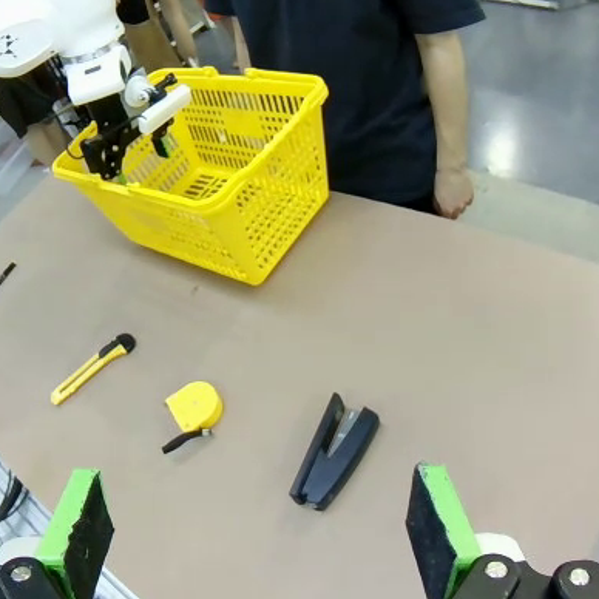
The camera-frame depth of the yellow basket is 595 mm.
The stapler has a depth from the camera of 569 mm.
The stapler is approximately 50 mm in width.
